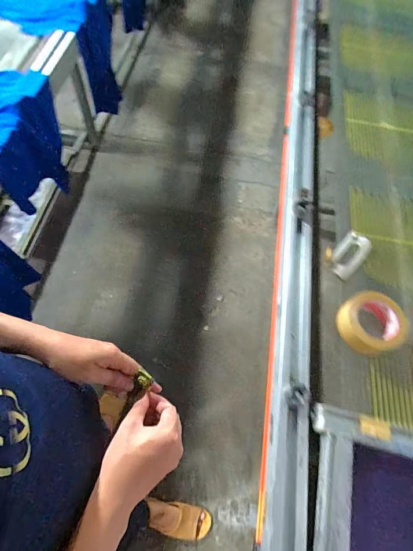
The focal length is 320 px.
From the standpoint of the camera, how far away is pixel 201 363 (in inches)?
57.90

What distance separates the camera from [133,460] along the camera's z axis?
0.359m

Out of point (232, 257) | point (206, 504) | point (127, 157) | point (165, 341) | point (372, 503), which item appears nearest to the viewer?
point (372, 503)

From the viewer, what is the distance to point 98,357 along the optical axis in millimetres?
417

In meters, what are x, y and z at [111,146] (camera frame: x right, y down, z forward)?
(-0.595, -0.809, 2.038)

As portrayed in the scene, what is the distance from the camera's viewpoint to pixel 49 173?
0.952 m

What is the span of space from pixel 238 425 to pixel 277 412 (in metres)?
0.917

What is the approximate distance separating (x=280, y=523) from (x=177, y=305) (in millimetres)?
1132

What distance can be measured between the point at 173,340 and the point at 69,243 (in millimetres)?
778

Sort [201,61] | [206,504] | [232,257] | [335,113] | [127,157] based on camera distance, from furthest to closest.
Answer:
1. [201,61]
2. [127,157]
3. [232,257]
4. [206,504]
5. [335,113]

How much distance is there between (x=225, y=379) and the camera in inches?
56.44

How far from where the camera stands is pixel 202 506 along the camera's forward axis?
123.1 cm

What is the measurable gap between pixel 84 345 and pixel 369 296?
0.517 metres

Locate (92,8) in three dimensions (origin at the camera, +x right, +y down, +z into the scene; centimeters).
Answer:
(-39.7, -92.7, 112.7)

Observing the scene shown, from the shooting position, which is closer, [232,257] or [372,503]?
[372,503]

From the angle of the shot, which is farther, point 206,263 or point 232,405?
point 206,263

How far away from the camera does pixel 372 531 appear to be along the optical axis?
491 mm

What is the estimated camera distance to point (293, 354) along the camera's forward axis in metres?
0.598

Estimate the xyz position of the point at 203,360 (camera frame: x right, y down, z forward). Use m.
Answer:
(-0.014, 0.388, 1.473)

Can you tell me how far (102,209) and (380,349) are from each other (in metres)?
1.575

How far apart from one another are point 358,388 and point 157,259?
1263 mm

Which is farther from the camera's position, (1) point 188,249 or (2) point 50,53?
(1) point 188,249

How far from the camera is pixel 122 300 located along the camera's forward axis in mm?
1565
